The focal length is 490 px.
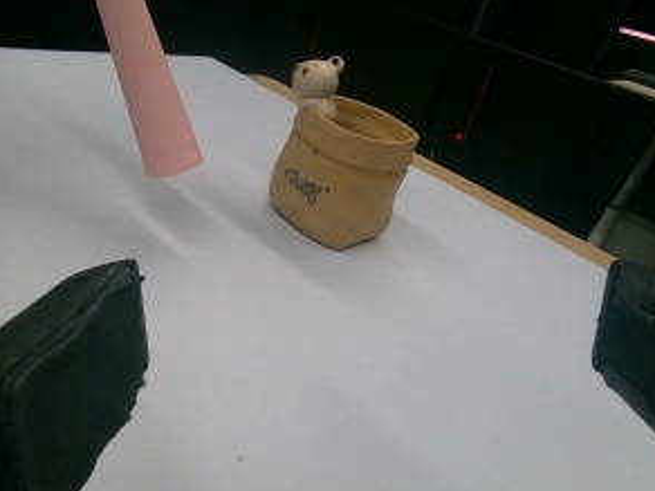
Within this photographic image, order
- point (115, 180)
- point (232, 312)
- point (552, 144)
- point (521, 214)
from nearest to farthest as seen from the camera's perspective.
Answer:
point (232, 312)
point (115, 180)
point (521, 214)
point (552, 144)

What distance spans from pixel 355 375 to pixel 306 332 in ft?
0.108

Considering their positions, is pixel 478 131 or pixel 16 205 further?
pixel 478 131

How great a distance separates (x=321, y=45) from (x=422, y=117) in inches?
16.78

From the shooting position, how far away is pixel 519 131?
1.730 metres

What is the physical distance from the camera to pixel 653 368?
74 mm

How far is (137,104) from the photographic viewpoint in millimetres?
238

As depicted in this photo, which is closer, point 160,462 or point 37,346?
point 37,346

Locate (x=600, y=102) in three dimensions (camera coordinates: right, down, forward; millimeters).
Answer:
(576, -303, 1024)

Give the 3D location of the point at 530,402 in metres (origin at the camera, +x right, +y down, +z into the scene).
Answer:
(0.099, 0.077, 0.237)

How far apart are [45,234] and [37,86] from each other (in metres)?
0.228

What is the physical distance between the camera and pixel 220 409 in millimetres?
189

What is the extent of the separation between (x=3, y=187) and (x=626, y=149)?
5.376 ft

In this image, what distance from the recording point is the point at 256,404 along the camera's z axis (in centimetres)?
19.5

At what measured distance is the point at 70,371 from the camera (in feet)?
0.219

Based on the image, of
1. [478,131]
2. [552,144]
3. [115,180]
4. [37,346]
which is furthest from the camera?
[478,131]

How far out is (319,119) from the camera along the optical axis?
0.284 meters

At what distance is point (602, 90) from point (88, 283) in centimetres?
116.3

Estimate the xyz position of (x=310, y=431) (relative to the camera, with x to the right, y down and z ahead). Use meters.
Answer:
(-0.007, 0.073, 0.191)

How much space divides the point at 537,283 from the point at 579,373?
0.091 meters

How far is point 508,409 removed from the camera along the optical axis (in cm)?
22.9

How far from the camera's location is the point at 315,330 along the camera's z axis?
24.2 centimetres
